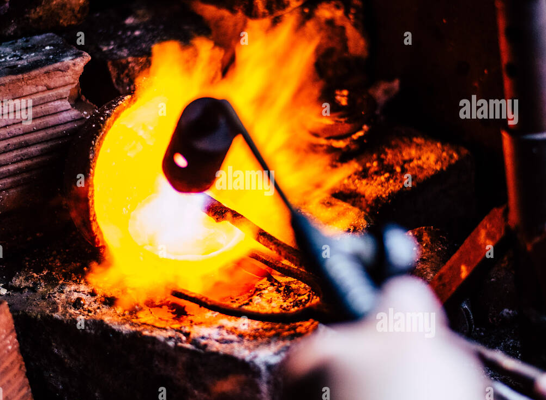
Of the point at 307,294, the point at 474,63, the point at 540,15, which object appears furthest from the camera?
the point at 474,63

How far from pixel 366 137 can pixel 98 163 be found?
146cm

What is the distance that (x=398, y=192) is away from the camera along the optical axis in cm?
288

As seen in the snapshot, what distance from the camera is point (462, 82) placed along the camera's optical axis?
120 inches

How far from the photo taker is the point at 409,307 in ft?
6.81

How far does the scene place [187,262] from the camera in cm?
232

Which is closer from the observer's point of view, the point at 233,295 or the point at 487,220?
the point at 487,220

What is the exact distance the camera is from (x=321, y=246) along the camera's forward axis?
203cm

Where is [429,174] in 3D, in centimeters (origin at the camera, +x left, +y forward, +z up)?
(-79, 299, 13)

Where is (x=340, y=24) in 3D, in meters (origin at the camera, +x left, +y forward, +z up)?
(-0.37, 3.25, 0.97)

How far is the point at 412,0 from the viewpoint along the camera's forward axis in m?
3.11

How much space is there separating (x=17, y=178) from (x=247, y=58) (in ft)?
4.36

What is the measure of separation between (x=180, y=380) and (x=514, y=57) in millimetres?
1465

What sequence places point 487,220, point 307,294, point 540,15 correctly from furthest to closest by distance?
point 307,294 > point 487,220 > point 540,15

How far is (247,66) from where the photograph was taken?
3097 mm

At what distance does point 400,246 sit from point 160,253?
987mm

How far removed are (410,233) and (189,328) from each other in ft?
3.93

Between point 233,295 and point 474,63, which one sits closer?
point 233,295

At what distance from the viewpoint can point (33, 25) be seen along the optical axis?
2.78m

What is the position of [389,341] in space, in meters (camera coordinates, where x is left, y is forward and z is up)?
(-0.42, 2.13, -0.51)

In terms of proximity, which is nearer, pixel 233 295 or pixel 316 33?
pixel 233 295

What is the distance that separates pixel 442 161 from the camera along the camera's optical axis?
3.04m

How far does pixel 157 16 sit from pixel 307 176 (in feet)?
3.80
